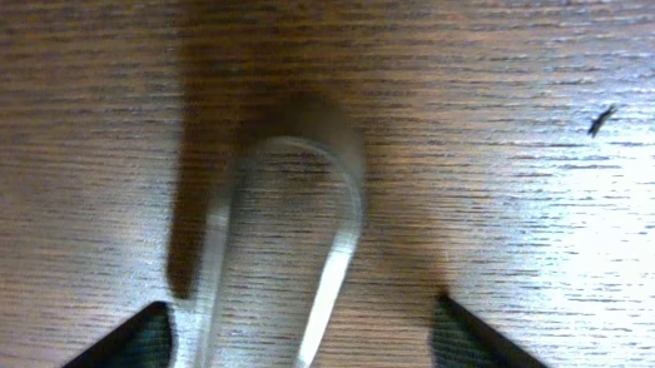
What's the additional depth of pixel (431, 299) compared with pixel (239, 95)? Depth difference is 2.7 centimeters.
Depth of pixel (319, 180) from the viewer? Somewhere near 8.1 centimeters.
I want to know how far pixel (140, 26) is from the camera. 6.5 centimeters, roughly.
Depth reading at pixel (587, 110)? Estimated at 7.2 centimeters.
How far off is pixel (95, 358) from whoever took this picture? The camera is 6.4 centimeters from pixel (95, 358).
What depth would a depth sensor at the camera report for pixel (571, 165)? Estimated at 7.7 centimeters.
